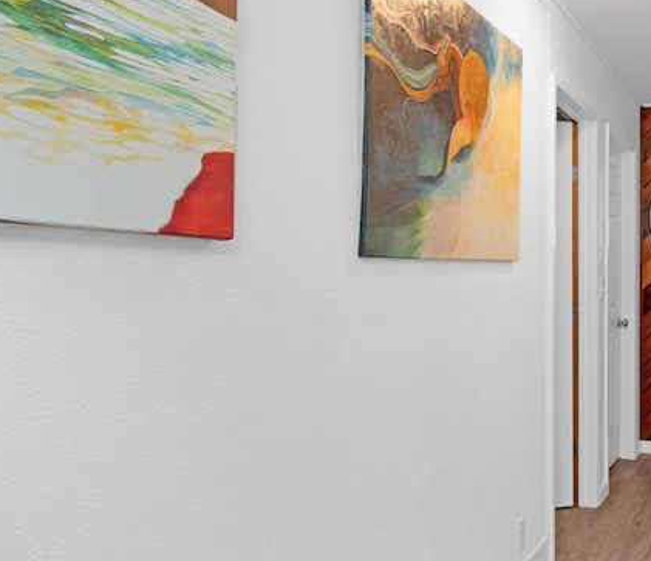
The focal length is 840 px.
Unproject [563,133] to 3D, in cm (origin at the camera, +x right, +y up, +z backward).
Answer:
(123, 75, -430)

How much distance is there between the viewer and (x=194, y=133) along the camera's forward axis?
1366 mm

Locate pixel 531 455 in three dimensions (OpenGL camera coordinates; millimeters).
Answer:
(804, -683, -3215)

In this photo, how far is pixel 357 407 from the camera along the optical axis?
1916 mm

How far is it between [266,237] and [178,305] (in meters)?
0.29

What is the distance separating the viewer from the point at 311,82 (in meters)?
1.77

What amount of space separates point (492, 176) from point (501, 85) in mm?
314

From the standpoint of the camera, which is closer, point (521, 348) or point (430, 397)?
point (430, 397)

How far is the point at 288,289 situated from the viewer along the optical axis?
1673 mm

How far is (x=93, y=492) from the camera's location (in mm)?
1218

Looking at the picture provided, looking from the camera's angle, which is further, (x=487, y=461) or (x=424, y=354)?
(x=487, y=461)

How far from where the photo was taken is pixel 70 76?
3.77ft

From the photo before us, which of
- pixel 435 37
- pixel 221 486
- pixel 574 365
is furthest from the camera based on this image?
pixel 574 365

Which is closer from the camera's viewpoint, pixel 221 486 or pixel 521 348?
pixel 221 486

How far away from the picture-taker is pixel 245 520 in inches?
60.6

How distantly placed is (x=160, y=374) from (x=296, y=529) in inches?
21.0

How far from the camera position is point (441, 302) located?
2.39 meters

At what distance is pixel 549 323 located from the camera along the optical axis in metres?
3.44

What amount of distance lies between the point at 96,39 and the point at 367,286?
940 mm

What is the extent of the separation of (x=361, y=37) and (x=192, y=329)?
2.90ft

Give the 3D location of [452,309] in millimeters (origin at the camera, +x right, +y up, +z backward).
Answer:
(376, -87, -2467)

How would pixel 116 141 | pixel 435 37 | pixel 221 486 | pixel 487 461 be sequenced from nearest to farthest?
pixel 116 141
pixel 221 486
pixel 435 37
pixel 487 461

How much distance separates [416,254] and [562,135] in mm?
2453
